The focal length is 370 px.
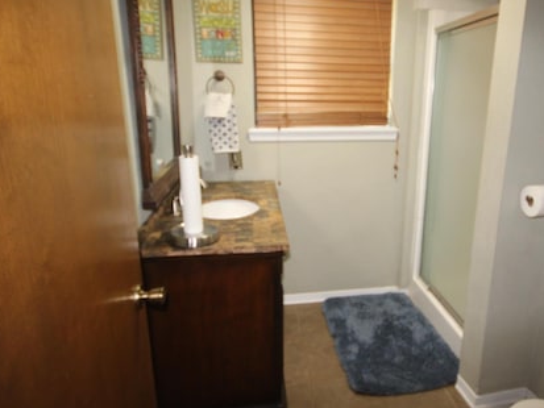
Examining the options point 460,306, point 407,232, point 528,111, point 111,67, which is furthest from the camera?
point 407,232

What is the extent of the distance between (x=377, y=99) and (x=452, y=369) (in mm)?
1658

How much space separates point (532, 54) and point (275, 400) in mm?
1747

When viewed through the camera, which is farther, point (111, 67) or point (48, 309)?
point (111, 67)

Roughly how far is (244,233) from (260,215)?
9.9 inches

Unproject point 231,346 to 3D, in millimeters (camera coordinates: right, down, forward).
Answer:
(-148, 565, 1531)

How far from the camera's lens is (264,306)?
58.3 inches

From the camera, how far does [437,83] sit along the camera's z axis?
85.3 inches

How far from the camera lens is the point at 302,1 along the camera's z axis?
2123 mm

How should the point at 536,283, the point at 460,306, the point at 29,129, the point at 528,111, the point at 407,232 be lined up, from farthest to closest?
1. the point at 407,232
2. the point at 460,306
3. the point at 536,283
4. the point at 528,111
5. the point at 29,129

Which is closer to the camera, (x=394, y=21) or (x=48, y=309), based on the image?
(x=48, y=309)

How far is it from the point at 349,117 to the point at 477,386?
1.65m

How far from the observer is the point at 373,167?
7.90 ft

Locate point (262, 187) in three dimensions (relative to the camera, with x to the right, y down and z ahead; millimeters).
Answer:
(-40, -104, 2261)

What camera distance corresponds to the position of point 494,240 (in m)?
1.45

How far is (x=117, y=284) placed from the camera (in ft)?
2.90

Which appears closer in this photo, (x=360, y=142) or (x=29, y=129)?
(x=29, y=129)

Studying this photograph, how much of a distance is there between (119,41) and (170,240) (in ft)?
2.35

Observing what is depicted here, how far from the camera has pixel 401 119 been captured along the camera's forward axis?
2.32 meters

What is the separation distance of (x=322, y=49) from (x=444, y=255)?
4.99ft

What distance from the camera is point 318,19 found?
215 cm

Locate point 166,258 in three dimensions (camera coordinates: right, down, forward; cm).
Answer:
(-36, 19, 140)

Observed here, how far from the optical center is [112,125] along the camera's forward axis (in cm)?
85
